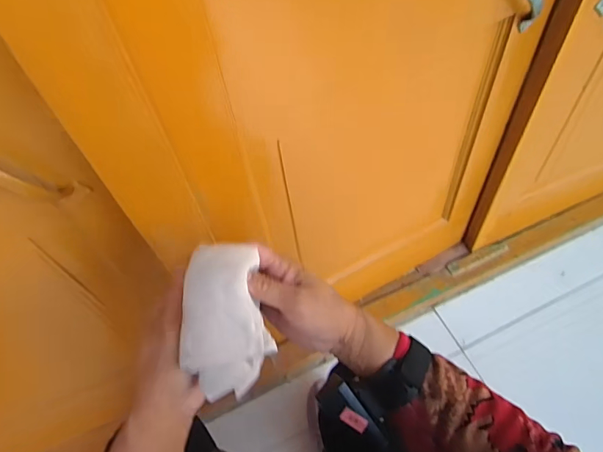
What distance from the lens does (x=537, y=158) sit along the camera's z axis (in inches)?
36.98

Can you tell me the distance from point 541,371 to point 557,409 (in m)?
0.15

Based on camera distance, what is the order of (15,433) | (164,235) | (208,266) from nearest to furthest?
(208,266), (164,235), (15,433)

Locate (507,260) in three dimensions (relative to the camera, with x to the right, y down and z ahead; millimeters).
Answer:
(546, 90, 1124)

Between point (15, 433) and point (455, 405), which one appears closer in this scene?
point (455, 405)

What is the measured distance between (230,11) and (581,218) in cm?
106.1

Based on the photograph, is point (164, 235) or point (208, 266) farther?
point (164, 235)

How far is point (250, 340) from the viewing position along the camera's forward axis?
0.34m

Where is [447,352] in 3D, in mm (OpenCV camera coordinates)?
(357, 308, 1046)

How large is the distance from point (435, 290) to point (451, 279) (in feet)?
0.17

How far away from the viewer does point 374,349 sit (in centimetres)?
37.8

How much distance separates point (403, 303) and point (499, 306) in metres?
0.25

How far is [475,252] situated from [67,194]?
975 millimetres

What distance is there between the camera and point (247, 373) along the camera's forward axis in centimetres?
35.3

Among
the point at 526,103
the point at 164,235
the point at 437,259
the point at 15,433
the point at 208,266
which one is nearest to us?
the point at 208,266

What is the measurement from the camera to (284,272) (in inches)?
15.19

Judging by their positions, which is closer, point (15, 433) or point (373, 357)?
point (373, 357)

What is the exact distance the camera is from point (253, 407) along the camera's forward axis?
99.7cm

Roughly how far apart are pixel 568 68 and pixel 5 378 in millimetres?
1274

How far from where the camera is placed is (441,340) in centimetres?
105.4

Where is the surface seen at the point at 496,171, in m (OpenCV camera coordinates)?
(0.419, -0.118, 0.910)

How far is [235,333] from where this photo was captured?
0.34 m

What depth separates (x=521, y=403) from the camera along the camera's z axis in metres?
1.68
